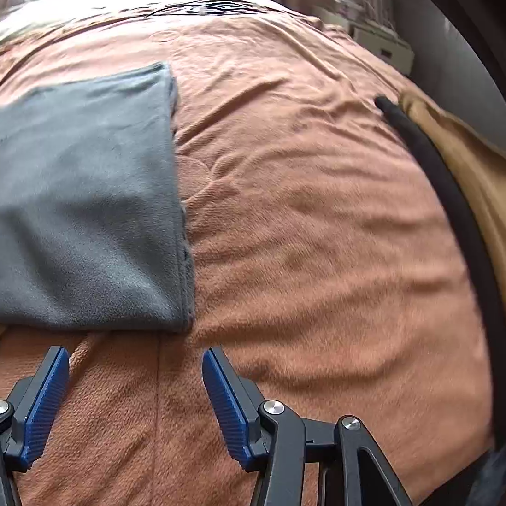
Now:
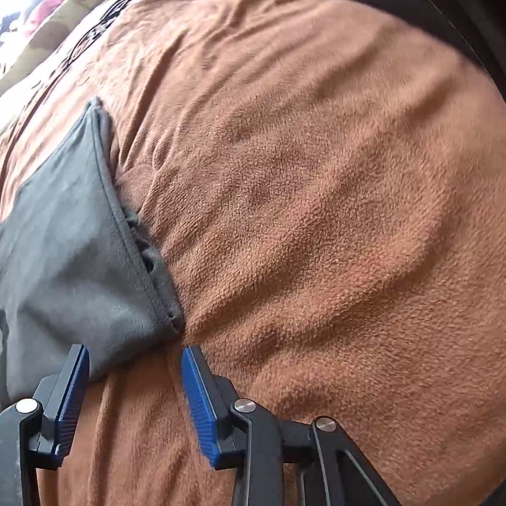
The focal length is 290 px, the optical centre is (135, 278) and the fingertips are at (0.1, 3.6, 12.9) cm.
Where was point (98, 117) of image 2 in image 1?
[170, 86]
